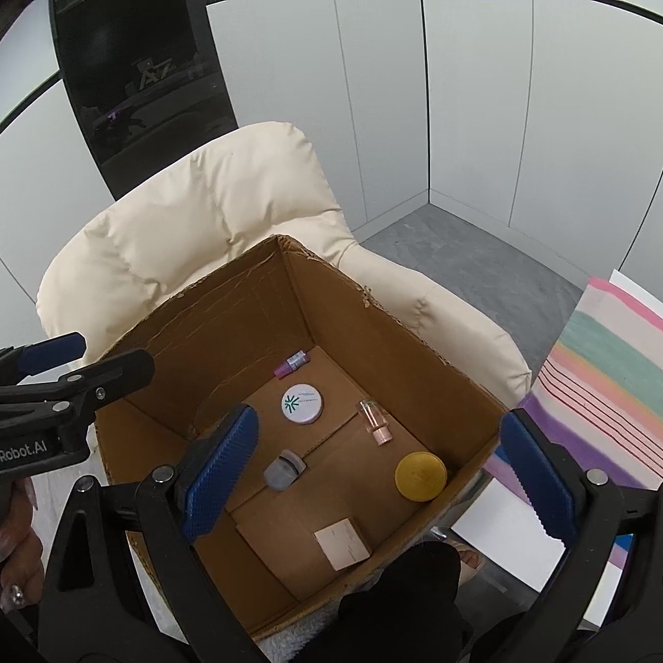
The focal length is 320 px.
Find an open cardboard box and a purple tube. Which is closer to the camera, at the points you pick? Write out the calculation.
Open cardboard box: pixel (325, 276), depth ≈ 28.9 cm
Purple tube: pixel (290, 363), depth ≈ 44.8 cm
Compare the depths: 28.9 < 44.8
Closer: open cardboard box
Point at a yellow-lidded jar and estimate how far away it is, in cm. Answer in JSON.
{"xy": [421, 476], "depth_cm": 29.9}
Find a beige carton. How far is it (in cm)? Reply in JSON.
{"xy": [343, 543], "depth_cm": 26.7}
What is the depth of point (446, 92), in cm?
92.2
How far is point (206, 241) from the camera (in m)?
0.412
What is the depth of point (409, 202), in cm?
132.6
